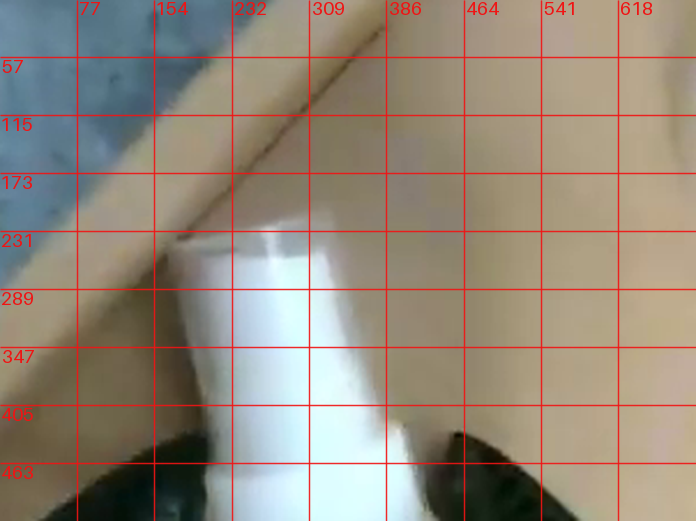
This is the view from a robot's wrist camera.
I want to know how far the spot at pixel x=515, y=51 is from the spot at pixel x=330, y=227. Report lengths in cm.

3.0

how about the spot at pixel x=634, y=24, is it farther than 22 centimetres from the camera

no

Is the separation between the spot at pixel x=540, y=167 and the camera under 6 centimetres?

no

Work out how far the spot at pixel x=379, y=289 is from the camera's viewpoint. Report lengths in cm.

12.2

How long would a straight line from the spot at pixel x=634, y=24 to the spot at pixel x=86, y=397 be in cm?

7.8

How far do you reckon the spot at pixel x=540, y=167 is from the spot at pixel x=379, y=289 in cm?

2.4

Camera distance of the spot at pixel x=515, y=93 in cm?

12.3

